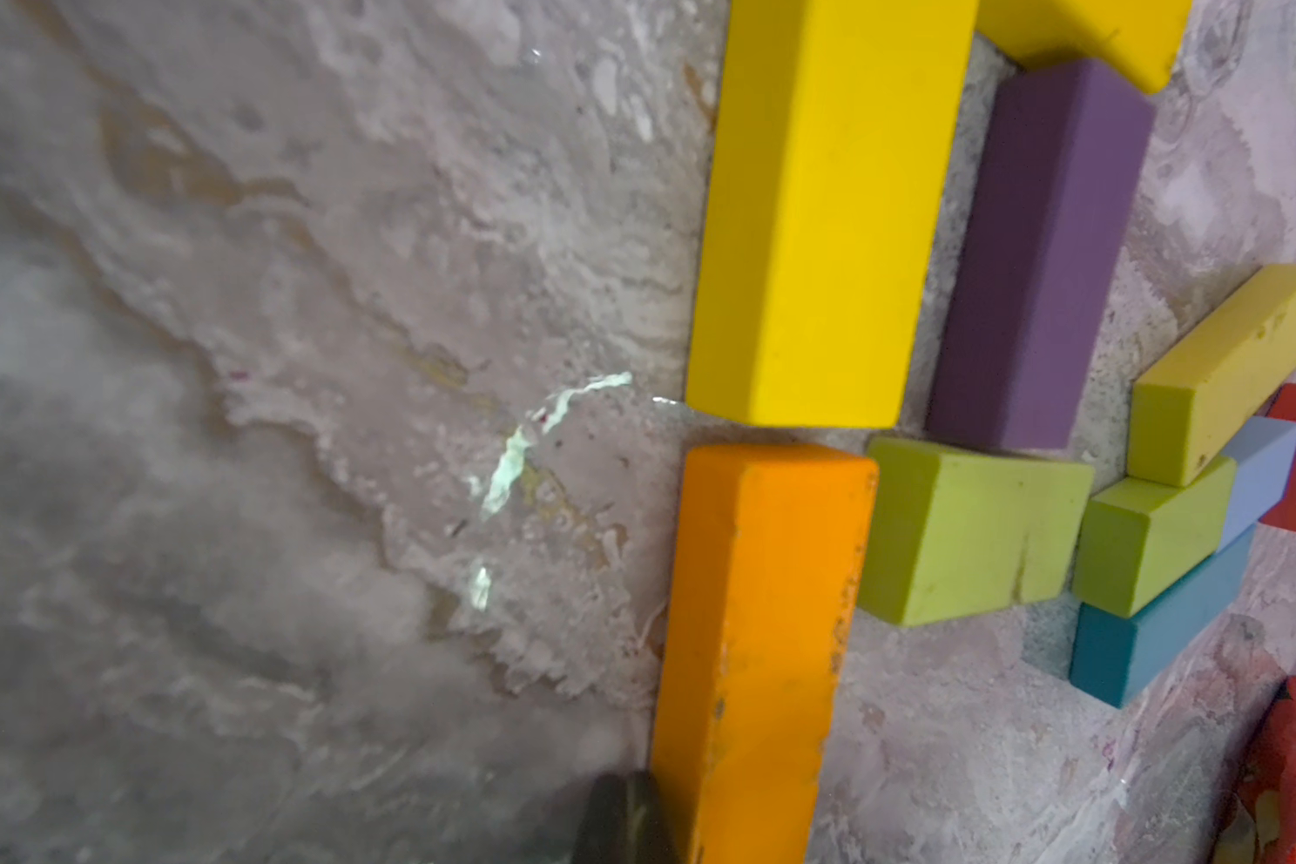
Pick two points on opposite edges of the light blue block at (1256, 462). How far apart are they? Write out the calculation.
Actual span ~ 4.3 cm
Opposite edges: (1235, 539), (1269, 418)
Apparent span = sqrt((1269 - 1235)**2 + (539 - 418)**2) = 126 px
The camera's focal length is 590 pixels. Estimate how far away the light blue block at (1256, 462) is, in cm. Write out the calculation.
Depth = focal length * actual span / apparent span = 590 * 4.3 / 126 = 20.1 cm
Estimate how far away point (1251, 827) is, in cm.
36.0
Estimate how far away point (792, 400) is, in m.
0.076
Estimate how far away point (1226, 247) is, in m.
0.176
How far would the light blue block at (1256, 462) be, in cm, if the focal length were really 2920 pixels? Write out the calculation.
Depth = focal length * actual span / apparent span = 2920 * 4.3 / 126 = 99.7 cm
